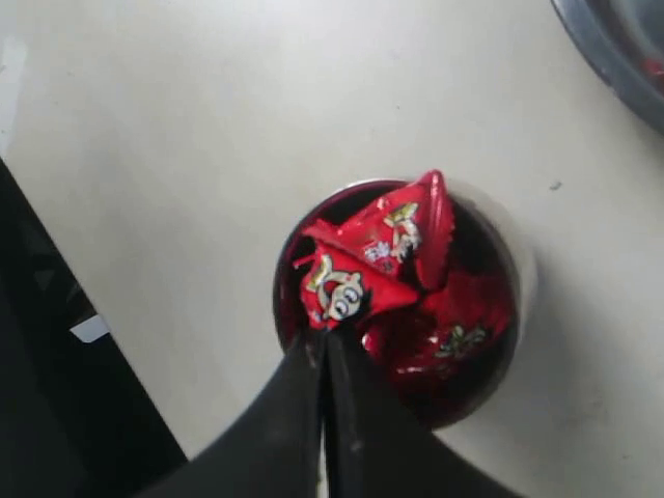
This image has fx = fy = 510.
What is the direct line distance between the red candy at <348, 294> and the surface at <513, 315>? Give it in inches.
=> 1.7 inches
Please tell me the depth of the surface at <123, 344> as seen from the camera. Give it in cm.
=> 26.8 centimetres
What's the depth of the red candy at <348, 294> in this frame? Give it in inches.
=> 4.3 inches
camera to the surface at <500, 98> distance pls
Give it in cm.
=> 19.5 centimetres
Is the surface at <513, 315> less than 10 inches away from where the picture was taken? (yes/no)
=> yes
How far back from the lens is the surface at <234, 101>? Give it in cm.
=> 24.0 centimetres
